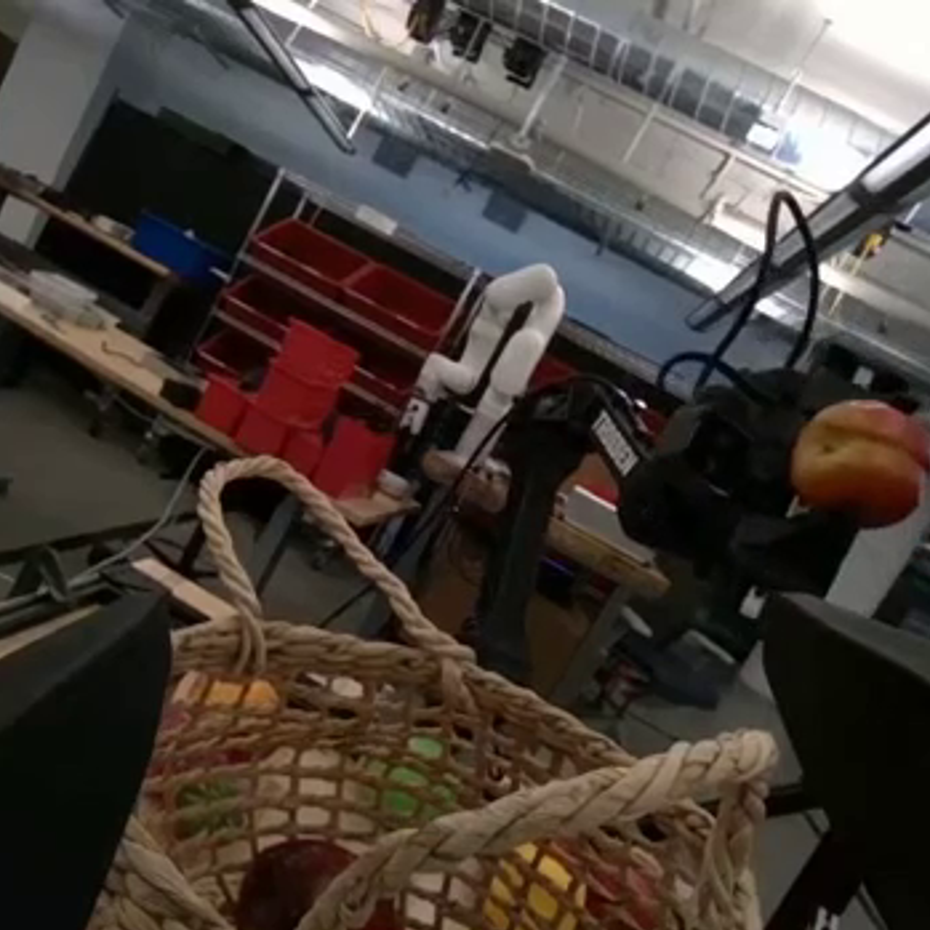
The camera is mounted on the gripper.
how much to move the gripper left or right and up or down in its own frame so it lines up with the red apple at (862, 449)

22.2 centimetres right, 7.4 centimetres down.

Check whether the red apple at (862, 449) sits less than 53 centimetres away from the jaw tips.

Yes.

